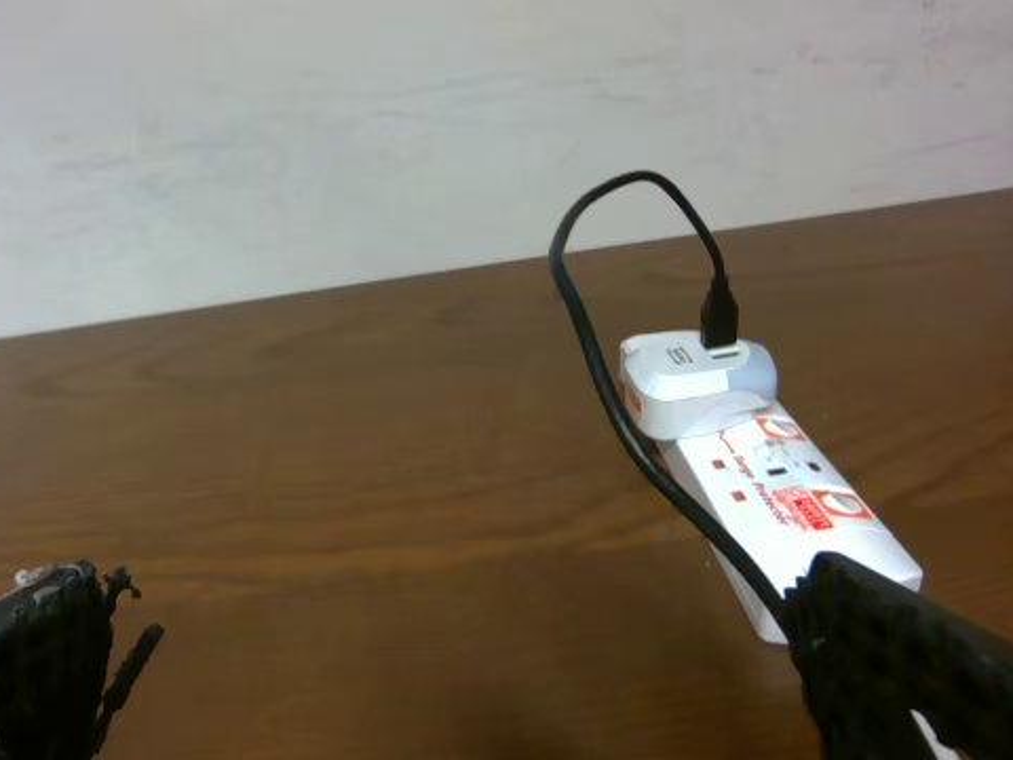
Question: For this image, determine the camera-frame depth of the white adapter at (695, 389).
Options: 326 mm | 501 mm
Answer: 326 mm

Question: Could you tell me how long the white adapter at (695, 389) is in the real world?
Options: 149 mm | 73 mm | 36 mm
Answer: 73 mm

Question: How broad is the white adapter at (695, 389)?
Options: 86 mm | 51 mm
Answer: 51 mm

